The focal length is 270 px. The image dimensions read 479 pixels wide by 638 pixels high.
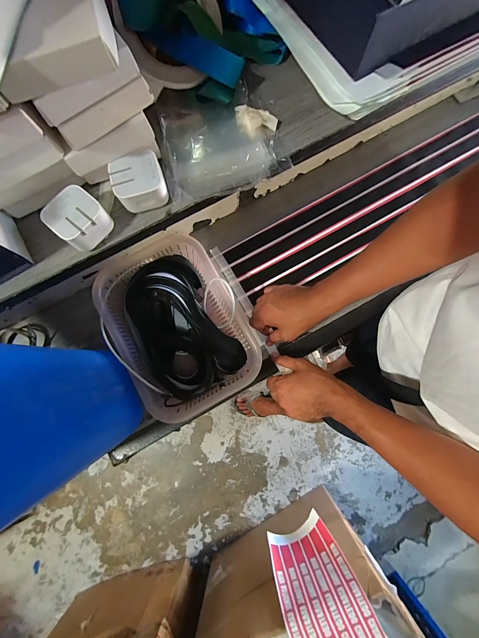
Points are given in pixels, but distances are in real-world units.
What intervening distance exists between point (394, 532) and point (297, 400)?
124.0cm

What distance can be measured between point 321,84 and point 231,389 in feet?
1.369

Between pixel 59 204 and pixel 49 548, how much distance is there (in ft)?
5.212

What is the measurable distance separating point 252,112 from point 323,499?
1.240 metres

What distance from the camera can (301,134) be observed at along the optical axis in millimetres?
279

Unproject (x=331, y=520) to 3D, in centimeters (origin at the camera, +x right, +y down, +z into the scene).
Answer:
(31.8, 69.5, 92.3)

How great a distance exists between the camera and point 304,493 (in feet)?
3.905

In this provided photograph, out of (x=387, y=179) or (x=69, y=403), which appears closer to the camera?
(x=69, y=403)

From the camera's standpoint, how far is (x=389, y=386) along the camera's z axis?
449 millimetres

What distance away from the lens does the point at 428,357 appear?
1.152ft

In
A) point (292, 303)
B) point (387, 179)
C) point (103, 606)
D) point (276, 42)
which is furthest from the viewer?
point (103, 606)

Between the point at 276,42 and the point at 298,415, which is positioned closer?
the point at 276,42

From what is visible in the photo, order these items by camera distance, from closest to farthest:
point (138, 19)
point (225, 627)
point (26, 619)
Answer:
point (138, 19)
point (225, 627)
point (26, 619)

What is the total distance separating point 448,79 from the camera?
0.289 m

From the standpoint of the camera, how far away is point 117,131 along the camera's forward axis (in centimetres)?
23.1

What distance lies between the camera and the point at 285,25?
0.947 feet

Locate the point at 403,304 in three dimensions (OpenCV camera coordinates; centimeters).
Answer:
(28.9, -2.5, 47.4)

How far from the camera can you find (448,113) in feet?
1.906

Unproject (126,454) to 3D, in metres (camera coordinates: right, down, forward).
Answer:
(-0.220, 0.263, 0.521)

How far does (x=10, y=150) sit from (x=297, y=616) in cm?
105.1

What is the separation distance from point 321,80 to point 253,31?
9.6cm

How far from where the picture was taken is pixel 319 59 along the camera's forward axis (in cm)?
27.6
